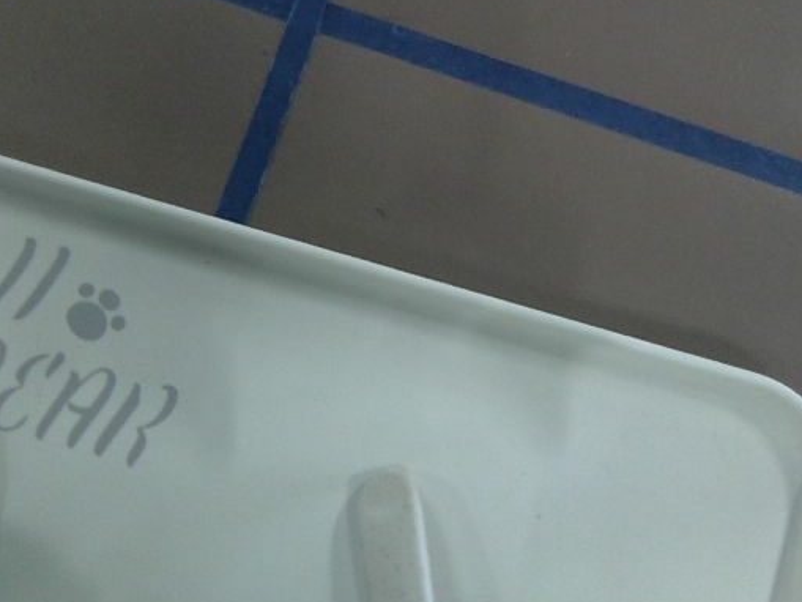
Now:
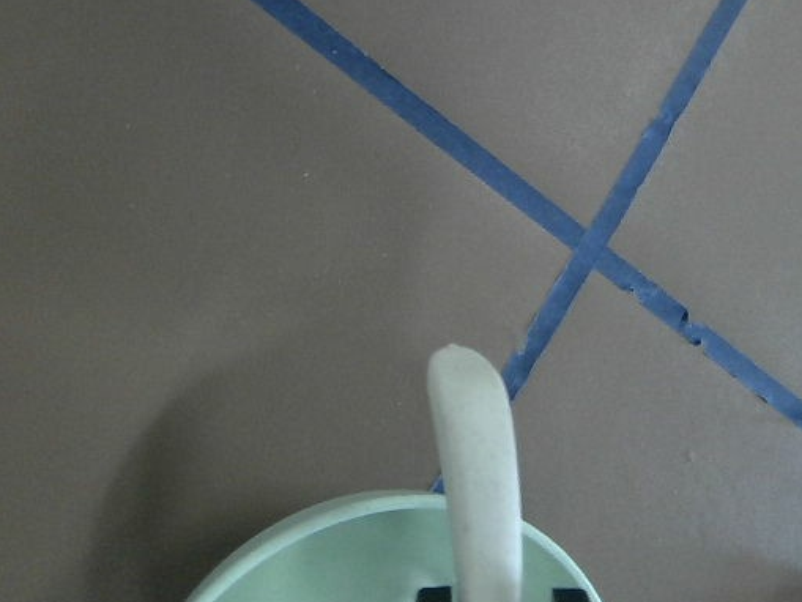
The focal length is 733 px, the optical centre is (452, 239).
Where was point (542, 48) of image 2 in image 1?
out of view
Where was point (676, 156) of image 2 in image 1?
out of view
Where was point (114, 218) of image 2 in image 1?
out of view
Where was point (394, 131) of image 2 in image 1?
out of view
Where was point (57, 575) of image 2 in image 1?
out of view
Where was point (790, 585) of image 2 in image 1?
out of view
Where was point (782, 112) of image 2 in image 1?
out of view
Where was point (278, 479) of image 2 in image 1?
out of view
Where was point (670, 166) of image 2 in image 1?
out of view
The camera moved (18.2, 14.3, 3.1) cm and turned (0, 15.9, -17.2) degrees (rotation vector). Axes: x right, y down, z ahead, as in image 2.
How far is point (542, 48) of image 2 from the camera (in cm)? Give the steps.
In image 1: out of view, so can't triangulate
Depth by eye ≈ 26.6 cm
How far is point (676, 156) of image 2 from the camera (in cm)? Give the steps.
In image 1: out of view, so can't triangulate
Depth by eye ≈ 28.3 cm
